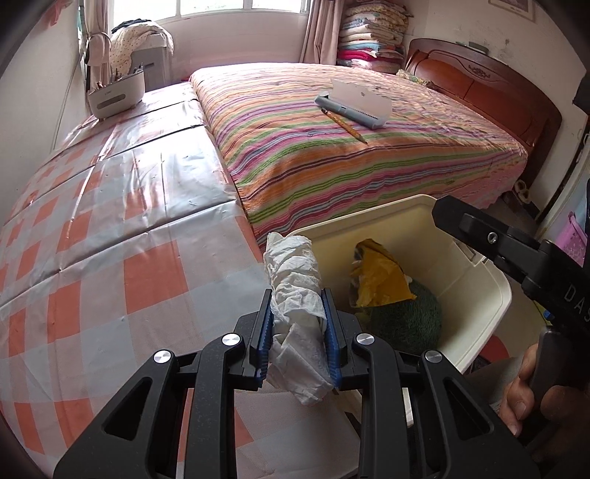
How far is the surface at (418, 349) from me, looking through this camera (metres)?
Approximately 0.201 m.
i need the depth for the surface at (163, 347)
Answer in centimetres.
Roughly 12.0 cm.
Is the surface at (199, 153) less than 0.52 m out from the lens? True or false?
true
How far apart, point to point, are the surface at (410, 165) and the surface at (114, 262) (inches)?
The distance is about 18.1 in.
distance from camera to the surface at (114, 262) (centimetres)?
That's 15.6 cm.
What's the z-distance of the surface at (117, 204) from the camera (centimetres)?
It's roughly 20.5 cm from the lens.
